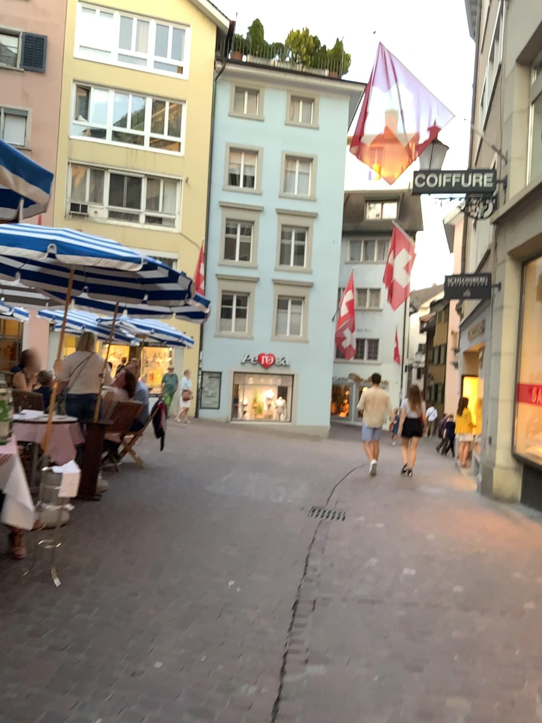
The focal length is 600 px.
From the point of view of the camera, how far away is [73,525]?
4.87 meters

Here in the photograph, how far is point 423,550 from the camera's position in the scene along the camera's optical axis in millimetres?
4957

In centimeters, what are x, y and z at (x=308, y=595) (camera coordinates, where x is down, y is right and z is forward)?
(156, 24, 388)

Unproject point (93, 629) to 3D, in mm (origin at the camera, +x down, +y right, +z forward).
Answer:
(1393, -892, 3047)

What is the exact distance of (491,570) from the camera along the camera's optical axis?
4.52 m

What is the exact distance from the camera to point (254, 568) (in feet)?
14.2

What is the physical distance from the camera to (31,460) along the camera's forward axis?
3.50 meters

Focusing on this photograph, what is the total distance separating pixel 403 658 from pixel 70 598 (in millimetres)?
1838

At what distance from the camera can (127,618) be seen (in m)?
3.22

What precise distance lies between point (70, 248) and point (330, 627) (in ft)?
9.65

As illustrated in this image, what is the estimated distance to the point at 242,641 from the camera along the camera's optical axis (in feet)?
10.2

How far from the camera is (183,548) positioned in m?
4.59

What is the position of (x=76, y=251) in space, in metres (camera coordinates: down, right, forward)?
(-0.71, -1.35, 4.22)

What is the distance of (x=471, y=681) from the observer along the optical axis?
285 centimetres
